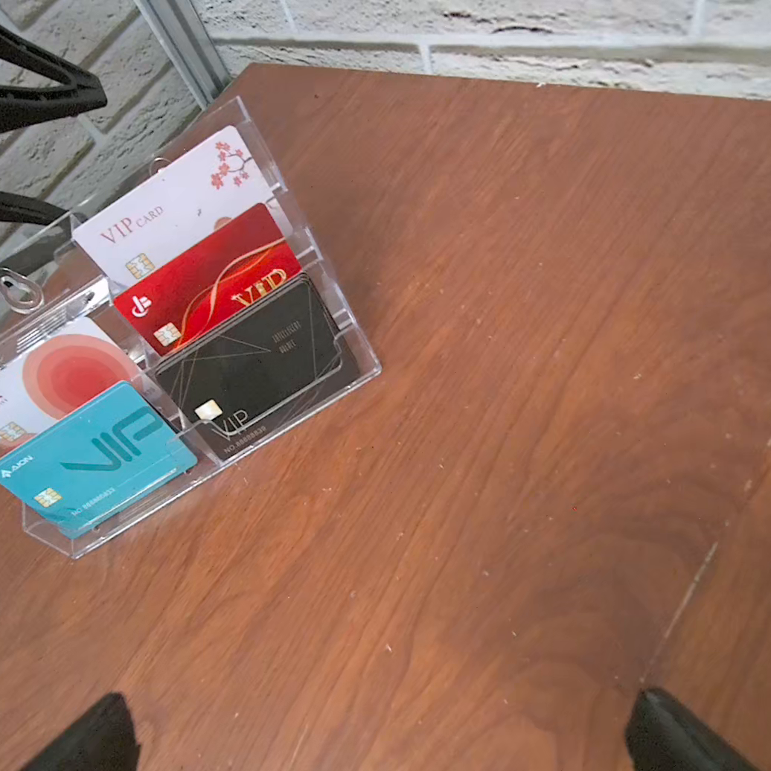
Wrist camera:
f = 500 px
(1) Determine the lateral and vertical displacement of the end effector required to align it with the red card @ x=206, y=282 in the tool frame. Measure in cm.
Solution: 8 centimetres left, 4 centimetres up
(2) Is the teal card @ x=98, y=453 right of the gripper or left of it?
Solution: left
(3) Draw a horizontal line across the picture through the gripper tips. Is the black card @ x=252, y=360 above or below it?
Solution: above
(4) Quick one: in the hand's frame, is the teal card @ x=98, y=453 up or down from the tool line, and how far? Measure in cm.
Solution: 3 centimetres down
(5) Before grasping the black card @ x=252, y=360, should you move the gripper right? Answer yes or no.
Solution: no
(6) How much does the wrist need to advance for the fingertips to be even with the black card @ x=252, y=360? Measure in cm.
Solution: 18 centimetres
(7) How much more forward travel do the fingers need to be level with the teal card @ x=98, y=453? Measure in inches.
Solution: 6 inches
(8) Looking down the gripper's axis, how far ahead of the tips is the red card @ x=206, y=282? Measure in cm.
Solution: 19 centimetres
